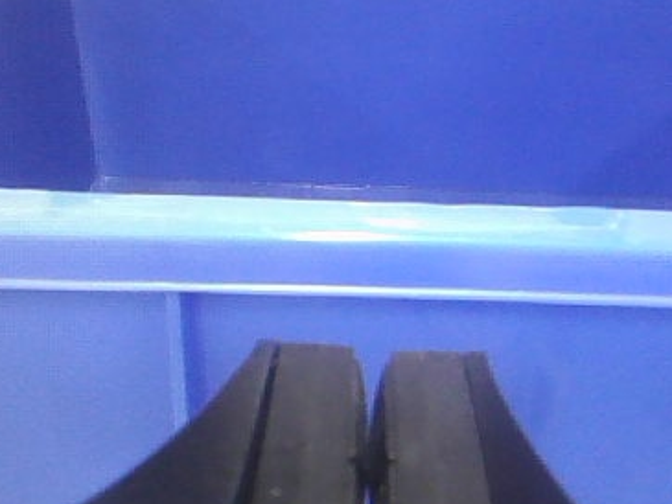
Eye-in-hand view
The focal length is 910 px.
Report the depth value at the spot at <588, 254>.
roughly 18.4 centimeters

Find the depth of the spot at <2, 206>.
roughly 18.7 centimeters

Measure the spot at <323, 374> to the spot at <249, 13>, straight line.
roughly 42.5 centimeters

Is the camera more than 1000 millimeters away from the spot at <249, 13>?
no

